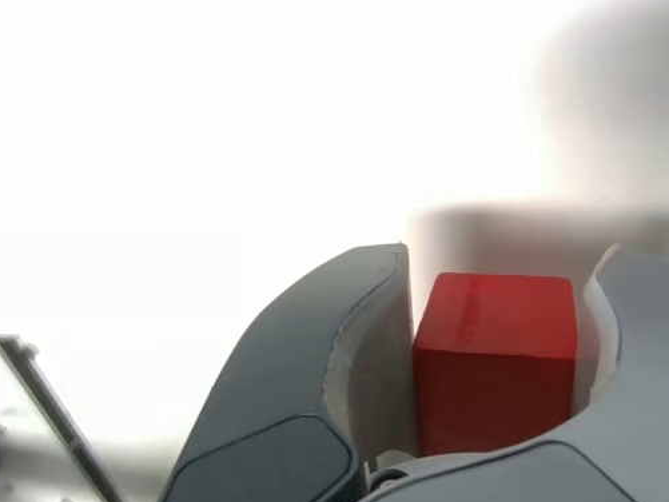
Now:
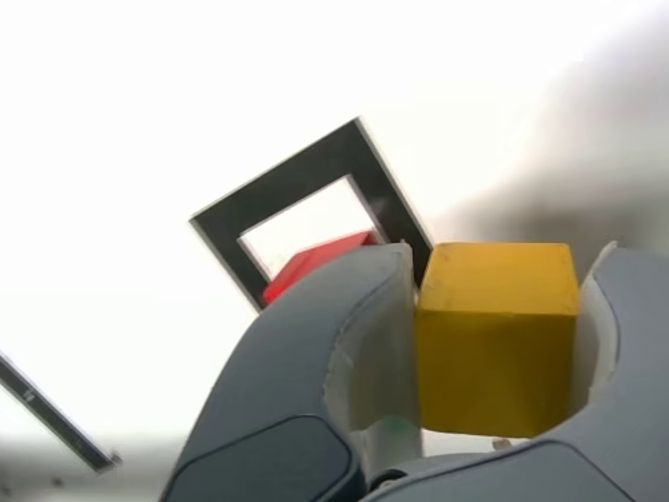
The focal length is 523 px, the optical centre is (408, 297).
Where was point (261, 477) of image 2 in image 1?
on the gripper
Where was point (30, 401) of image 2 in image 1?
[73, 446]
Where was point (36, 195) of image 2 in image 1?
[170, 330]
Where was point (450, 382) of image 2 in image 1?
out of view
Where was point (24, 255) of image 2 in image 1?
[131, 360]
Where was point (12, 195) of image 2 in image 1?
[145, 319]
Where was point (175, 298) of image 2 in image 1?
hidden
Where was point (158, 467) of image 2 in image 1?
out of view
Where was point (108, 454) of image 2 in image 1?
out of view
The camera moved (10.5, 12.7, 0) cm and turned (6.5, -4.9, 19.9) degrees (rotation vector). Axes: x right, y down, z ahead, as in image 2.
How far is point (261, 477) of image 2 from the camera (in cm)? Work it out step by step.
Same point in image 1: it moves with the camera, so can't triangulate
Depth ≈ 6.8 cm
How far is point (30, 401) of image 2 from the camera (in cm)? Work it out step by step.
Same point in image 1: (73, 446)
Lens distortion: small
Corrected for the turn = (73, 446) rotated by (-6.5, 4.9, -19.9) degrees = (197, 603)
Shift in y = 603 − 401 = 202 px
Pixels from centre = 603 − 297 = 306 px
Depth = (focal length × move down − pixels from centre × move ahead) / shift = (523 × 12.7 − 306 × 0) / 202 = (6642.1 − 0) / 202 = 6642.1 / 202 = 32.9 cm
